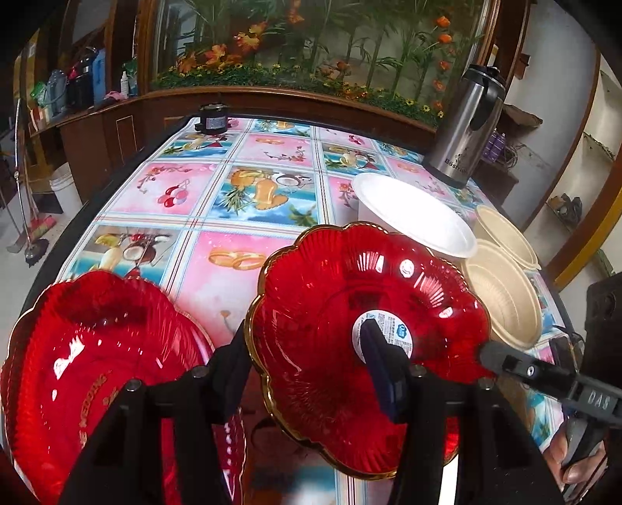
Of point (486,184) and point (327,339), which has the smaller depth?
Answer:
point (327,339)
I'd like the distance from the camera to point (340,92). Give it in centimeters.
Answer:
about 100.1 centimetres
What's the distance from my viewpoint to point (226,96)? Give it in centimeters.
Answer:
about 91.8 centimetres
